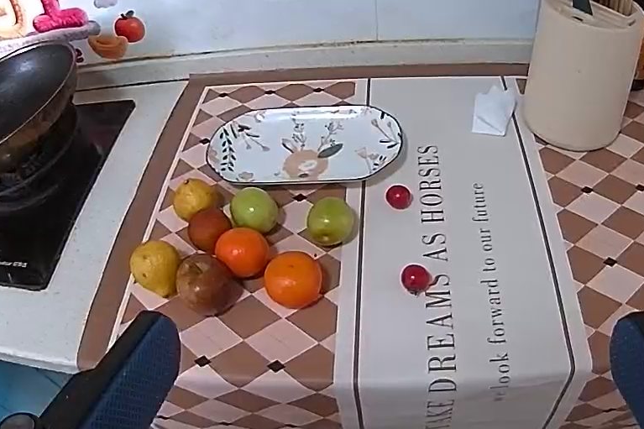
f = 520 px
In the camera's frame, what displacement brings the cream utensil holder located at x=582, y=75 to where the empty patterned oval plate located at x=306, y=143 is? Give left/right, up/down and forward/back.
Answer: left 37.5 cm, down 8.7 cm, forward 9.8 cm
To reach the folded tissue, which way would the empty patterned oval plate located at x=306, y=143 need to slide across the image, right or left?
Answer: right
